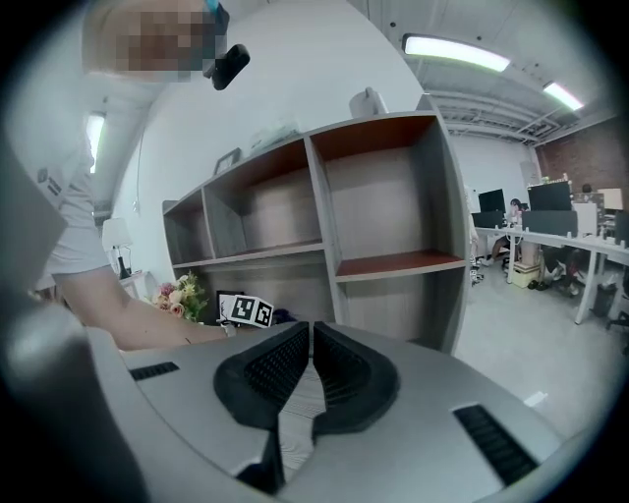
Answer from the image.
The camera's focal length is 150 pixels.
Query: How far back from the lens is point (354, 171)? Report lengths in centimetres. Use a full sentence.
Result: Looking through the camera, point (354, 171) is about 35 centimetres away.
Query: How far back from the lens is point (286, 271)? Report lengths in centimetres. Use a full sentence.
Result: Looking through the camera, point (286, 271) is about 45 centimetres away.
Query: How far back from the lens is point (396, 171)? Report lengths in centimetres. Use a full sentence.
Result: Looking through the camera, point (396, 171) is about 32 centimetres away.
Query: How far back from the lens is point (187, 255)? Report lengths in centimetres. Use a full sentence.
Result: Looking through the camera, point (187, 255) is about 52 centimetres away.
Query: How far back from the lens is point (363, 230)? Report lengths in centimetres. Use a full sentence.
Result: Looking through the camera, point (363, 230) is about 37 centimetres away.
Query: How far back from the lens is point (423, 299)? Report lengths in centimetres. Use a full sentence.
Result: Looking through the camera, point (423, 299) is about 35 centimetres away.
